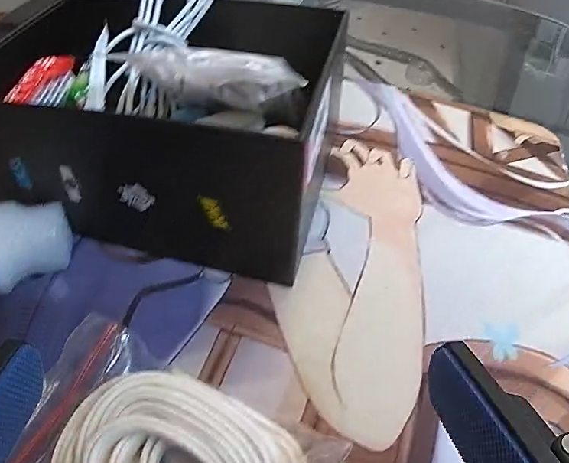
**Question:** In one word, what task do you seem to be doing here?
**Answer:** Tidying

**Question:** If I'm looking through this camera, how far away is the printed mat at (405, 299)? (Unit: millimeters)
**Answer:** 191 mm

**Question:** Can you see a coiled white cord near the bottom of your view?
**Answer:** Yes, a coiled white cord.

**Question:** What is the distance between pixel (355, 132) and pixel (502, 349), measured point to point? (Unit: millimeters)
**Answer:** 150 mm

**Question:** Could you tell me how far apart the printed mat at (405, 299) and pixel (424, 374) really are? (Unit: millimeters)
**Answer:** 35 mm

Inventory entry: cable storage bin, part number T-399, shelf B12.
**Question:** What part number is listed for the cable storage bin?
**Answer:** Part number T-399

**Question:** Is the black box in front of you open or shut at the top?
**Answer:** The black box is open at the top.

